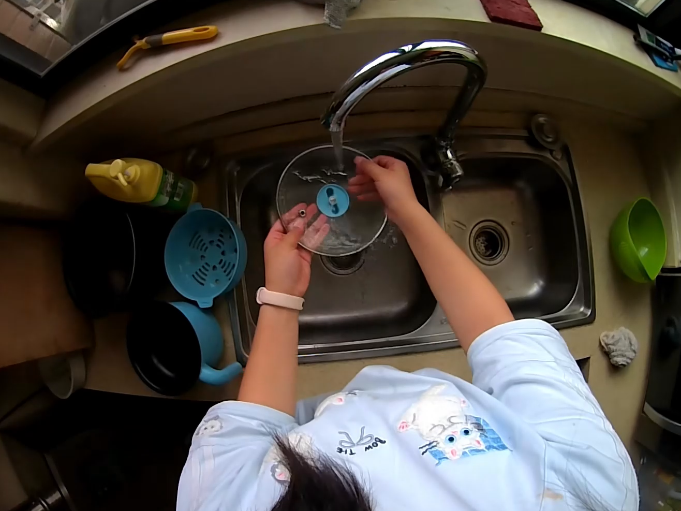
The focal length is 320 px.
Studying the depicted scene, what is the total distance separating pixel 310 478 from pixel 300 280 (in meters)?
0.260

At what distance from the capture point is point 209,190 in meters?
0.617

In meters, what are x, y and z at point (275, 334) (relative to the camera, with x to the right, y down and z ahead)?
(-0.083, 0.099, 0.388)

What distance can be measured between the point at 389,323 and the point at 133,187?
596 millimetres

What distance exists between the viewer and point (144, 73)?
0.333m

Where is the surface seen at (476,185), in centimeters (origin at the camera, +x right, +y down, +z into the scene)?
(35.5, -18.9, 76.4)

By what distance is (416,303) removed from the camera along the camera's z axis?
2.336ft

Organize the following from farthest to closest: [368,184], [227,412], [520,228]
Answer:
[520,228] → [368,184] → [227,412]

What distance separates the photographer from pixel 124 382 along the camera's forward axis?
605mm

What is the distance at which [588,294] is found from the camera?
0.542 m

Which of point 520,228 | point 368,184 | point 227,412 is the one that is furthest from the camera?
point 520,228

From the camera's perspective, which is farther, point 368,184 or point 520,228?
point 520,228

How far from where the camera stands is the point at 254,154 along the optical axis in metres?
0.624

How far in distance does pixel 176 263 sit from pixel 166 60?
1.344 feet

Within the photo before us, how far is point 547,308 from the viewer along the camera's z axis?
0.612 m

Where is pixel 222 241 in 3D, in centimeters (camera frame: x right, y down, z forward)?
(-23.5, -3.1, 60.3)

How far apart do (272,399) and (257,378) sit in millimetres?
33

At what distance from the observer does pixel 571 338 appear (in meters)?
0.540

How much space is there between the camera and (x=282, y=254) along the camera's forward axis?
1.309 feet

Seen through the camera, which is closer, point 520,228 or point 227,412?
point 227,412

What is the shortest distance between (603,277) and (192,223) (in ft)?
2.991

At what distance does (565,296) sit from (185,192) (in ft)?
2.727

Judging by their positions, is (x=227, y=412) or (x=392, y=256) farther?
(x=392, y=256)
